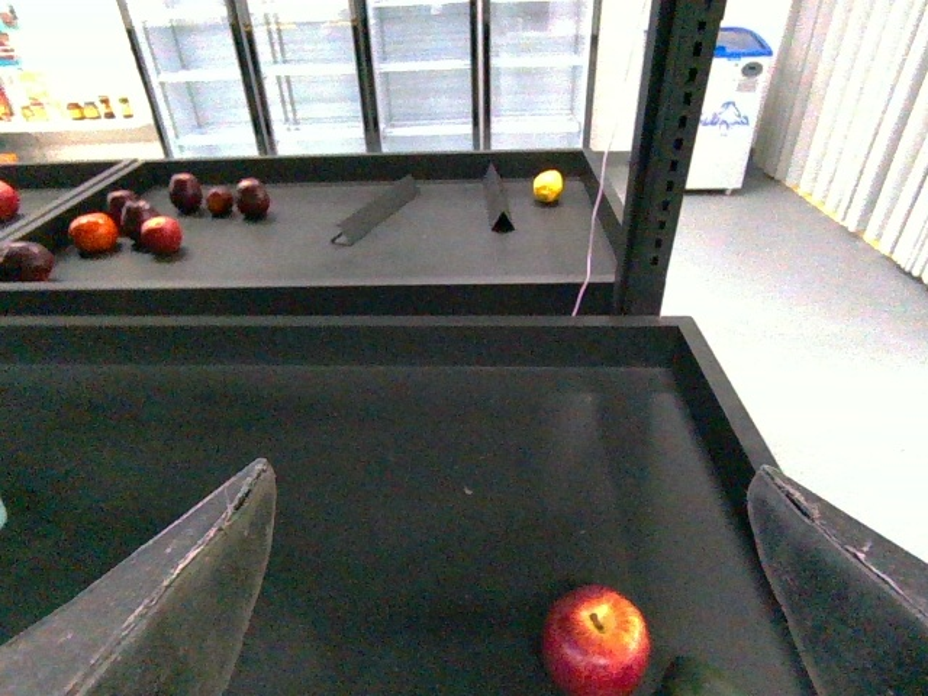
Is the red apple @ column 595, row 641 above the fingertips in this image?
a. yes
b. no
b. no
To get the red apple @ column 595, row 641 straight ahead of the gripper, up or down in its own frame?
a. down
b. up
a. down
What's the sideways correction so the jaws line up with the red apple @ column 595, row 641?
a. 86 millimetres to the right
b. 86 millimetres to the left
a. 86 millimetres to the right
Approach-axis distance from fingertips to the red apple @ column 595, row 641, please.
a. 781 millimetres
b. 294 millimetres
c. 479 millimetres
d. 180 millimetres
d. 180 millimetres
